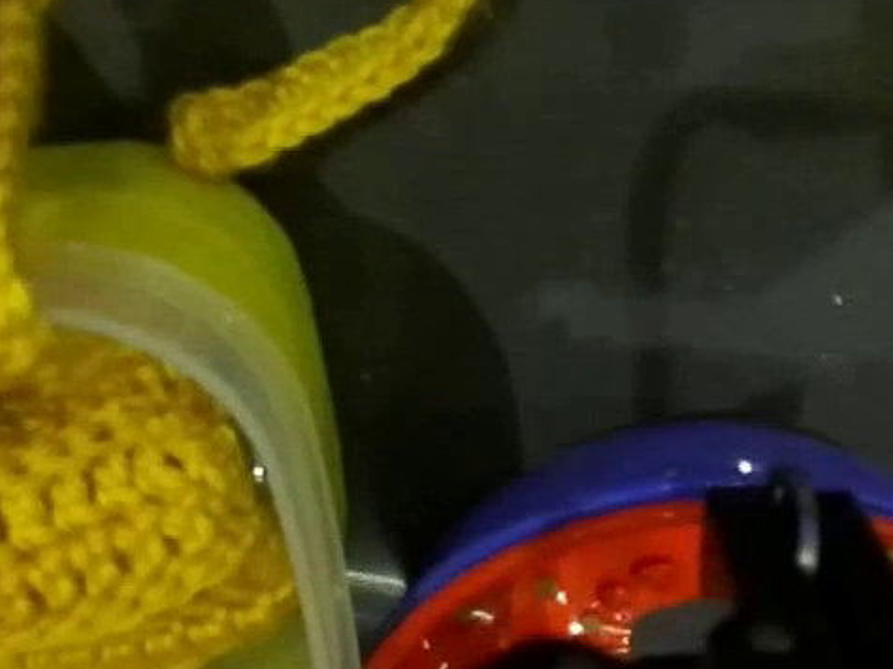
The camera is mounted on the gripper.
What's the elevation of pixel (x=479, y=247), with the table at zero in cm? 0
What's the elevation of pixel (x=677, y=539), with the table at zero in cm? 5
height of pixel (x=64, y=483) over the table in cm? 6
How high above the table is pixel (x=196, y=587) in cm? 7
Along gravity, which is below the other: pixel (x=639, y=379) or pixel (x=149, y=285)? pixel (x=639, y=379)
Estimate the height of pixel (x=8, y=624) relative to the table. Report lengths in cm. 7
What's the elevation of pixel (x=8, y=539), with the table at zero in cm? 7
